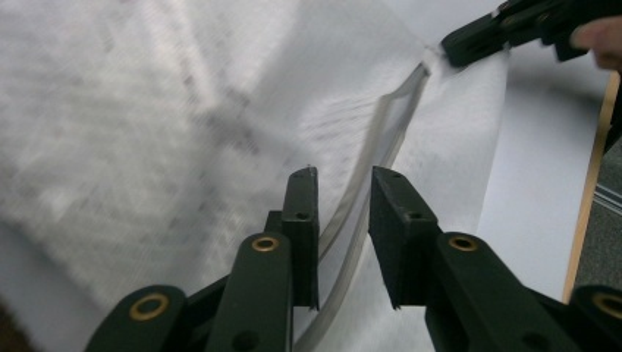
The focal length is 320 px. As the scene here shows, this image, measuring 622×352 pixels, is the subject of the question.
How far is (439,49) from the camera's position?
0.871ft

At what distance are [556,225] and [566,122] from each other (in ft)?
0.327

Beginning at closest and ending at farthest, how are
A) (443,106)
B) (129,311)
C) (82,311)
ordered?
(129,311), (82,311), (443,106)

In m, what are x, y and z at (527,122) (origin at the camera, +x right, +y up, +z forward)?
(0.159, 0.040, 0.233)

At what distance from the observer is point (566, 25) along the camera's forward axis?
19.5 cm

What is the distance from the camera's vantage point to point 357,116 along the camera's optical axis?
21.5cm

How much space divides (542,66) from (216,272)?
0.312 m

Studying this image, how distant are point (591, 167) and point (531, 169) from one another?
46 millimetres

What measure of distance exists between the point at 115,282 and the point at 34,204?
6.3 cm

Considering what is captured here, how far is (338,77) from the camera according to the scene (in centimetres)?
23.5

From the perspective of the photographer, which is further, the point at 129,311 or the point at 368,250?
the point at 368,250

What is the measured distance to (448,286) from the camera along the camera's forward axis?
6.1 centimetres

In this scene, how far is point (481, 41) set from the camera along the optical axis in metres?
0.234

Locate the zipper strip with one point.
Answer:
(380, 138)

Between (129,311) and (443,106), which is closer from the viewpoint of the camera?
(129,311)

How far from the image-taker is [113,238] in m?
0.160

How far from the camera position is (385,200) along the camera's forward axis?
8.6cm

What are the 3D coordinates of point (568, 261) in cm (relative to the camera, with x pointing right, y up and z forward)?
(14.0, -4.6, 17.2)
